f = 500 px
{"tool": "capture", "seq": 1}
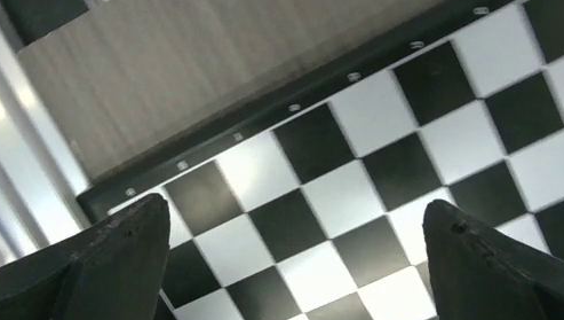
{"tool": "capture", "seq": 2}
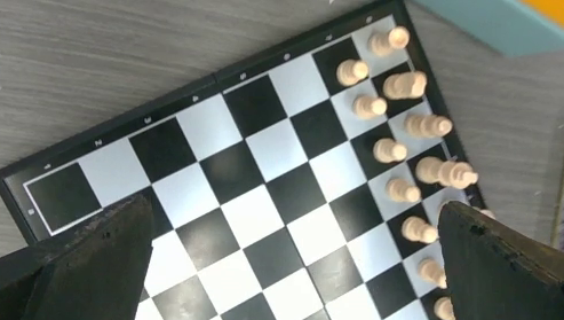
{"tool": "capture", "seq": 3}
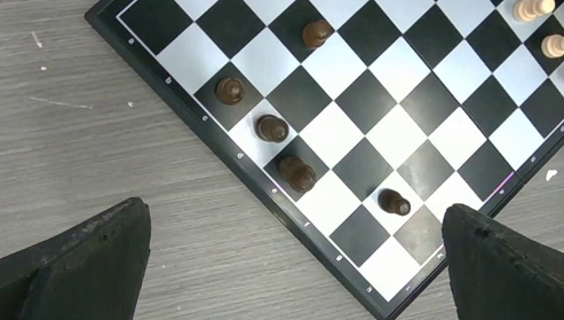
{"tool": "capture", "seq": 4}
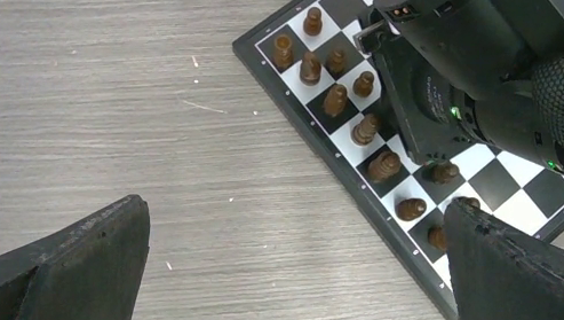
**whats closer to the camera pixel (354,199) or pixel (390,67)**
It's pixel (390,67).

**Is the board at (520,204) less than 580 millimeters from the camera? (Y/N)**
Y

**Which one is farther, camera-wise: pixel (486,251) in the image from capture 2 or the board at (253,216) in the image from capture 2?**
I'd go with the board at (253,216) in the image from capture 2.

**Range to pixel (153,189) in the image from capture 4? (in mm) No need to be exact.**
Maybe 398 millimeters.

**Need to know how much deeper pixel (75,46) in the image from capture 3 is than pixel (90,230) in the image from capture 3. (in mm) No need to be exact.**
By about 195 millimeters.

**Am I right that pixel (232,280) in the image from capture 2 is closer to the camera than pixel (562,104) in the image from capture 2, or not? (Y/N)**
Y

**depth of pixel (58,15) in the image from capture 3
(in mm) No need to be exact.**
The depth is 307 millimeters.

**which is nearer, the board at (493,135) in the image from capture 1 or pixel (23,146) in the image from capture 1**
I'd say the board at (493,135) in the image from capture 1.

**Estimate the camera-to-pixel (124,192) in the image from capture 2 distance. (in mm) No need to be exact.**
Somewhere near 305 millimeters.

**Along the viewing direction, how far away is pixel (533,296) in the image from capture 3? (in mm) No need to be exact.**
89 millimeters or so.

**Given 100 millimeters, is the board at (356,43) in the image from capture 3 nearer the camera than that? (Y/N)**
N

